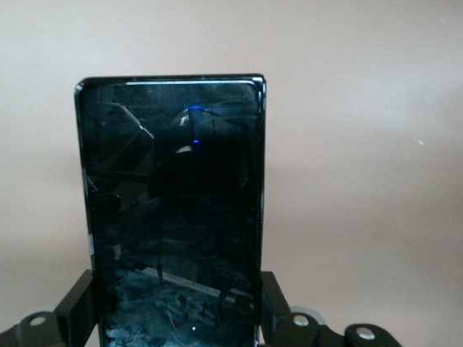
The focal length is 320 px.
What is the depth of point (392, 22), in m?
0.34
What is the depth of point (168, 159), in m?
0.12
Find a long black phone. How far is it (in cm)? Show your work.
Location: (173, 215)
Opposite edges: (87, 215), (262, 215)
Apparent span = 262 - 87 = 175 px
Actual span ≈ 6.9 cm
Depth = focal length × actual span / apparent span = 320 × 6.9 / 175 = 12.6 cm
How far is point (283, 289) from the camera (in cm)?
36.7
